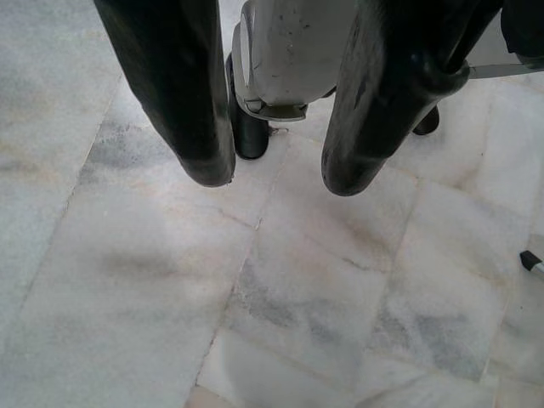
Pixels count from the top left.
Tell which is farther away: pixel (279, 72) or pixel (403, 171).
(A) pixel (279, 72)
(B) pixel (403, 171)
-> (B)
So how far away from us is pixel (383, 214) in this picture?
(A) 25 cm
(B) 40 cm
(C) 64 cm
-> (C)
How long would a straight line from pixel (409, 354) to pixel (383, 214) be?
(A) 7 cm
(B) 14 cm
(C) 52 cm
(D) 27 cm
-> (D)
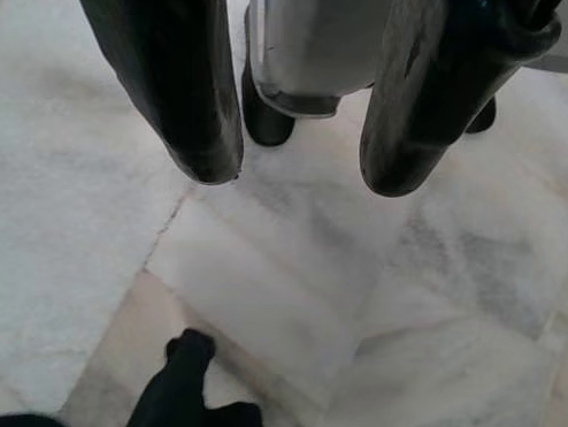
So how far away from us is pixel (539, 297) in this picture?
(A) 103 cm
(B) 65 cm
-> (B)
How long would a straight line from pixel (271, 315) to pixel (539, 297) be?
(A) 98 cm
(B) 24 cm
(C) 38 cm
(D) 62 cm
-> (C)
